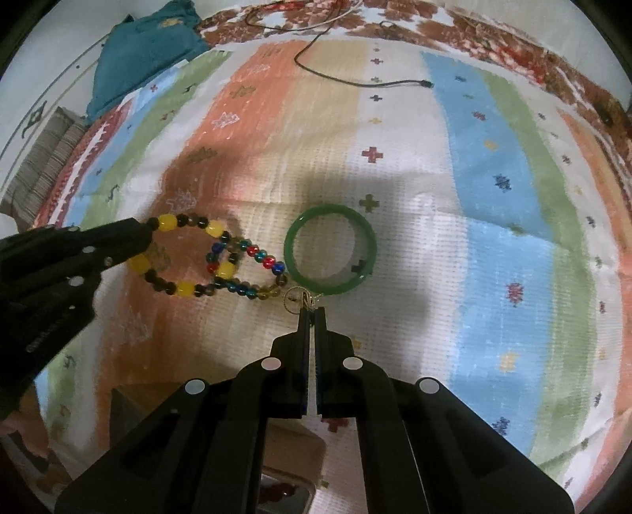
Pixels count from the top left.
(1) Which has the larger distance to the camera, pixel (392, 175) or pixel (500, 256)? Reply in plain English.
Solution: I think pixel (392, 175).
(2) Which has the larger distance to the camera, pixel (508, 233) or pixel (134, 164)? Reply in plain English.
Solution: I think pixel (134, 164).
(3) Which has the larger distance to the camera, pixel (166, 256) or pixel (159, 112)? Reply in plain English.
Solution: I think pixel (159, 112).
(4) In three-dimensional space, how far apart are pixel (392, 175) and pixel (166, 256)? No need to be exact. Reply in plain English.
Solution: I get 0.22 m.
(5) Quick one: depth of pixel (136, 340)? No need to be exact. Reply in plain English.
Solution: It's 0.17 m away.
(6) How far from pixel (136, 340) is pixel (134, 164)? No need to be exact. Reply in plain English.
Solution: Roughly 0.25 m in a straight line.
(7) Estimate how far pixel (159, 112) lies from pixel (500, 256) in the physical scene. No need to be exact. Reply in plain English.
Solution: 0.53 m
